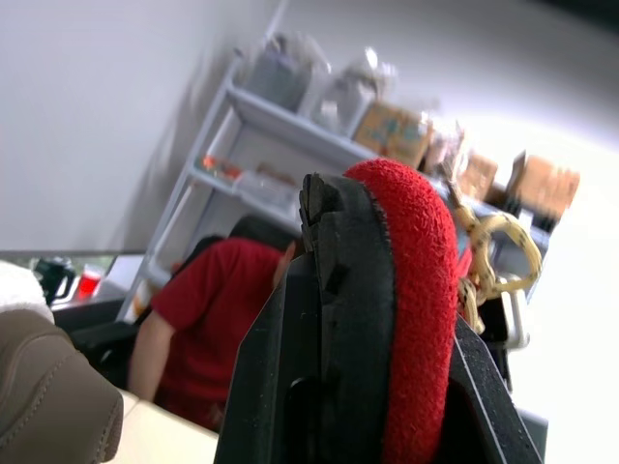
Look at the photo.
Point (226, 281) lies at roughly 94.8 cm from the camera.
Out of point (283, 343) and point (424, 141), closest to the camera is point (283, 343).
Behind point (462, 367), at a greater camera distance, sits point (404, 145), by 134.9 cm.
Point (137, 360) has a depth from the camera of 83.6 cm.
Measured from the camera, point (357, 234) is 6.4 cm away.
